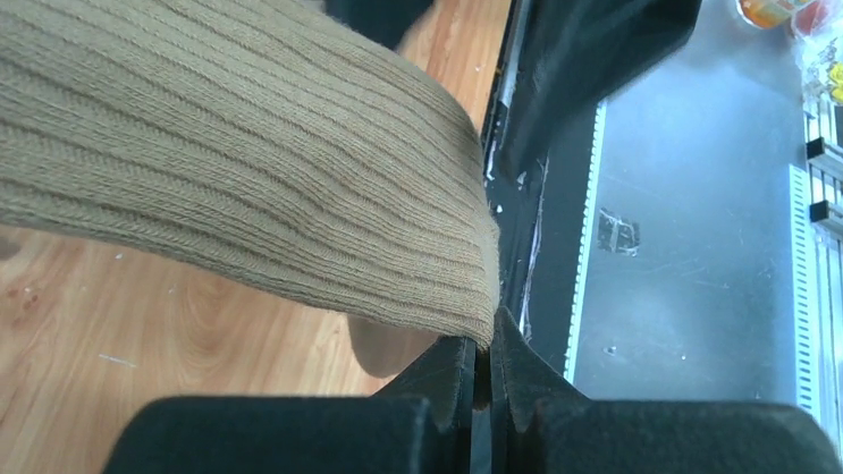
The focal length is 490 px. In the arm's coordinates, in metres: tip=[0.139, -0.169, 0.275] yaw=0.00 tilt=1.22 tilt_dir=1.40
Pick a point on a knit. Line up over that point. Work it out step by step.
Knit: pixel (228, 140)
Spot straight below the gripper: (350, 368)
Error right in the picture ≈ -0.072 m
Error up in the picture ≈ 0.020 m
Picture right, in the arm's axes = (cos(yaw), sin(yaw)) = (cos(0.00), sin(0.00)) = (1.000, 0.000)
Picture up, in the arm's axes = (-sin(yaw), cos(yaw)) = (0.000, 1.000)
Move = error right × picture right + error up × picture up = -0.072 × (1.000, 0.000) + 0.020 × (0.000, 1.000) = (-0.072, 0.020) m
Target = tip + move = (0.139, -0.169) + (-0.072, 0.020) = (0.067, -0.149) m
Length of the move = √((-0.072)² + 0.020²) = 0.075 m
Lined up to begin with (within 0.02 m)? 0.075 ≥ 0.02, so no
